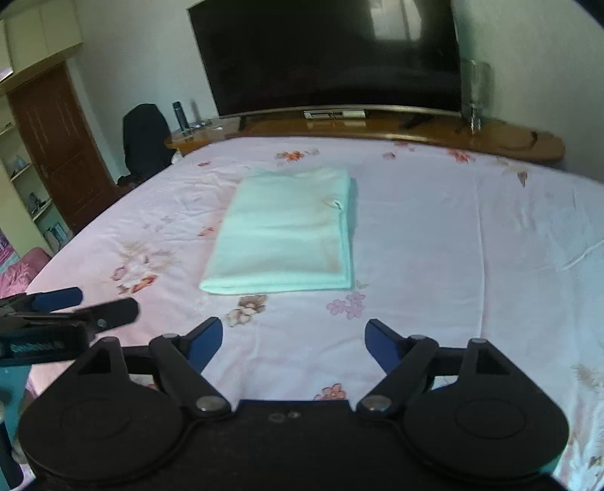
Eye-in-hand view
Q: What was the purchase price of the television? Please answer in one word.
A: Indeterminable
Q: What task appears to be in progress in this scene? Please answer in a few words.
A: Folding a cloth
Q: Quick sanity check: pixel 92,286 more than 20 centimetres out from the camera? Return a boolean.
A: True
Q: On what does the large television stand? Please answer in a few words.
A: A long wooden console
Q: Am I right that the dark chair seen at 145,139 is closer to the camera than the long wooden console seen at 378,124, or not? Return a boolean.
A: False
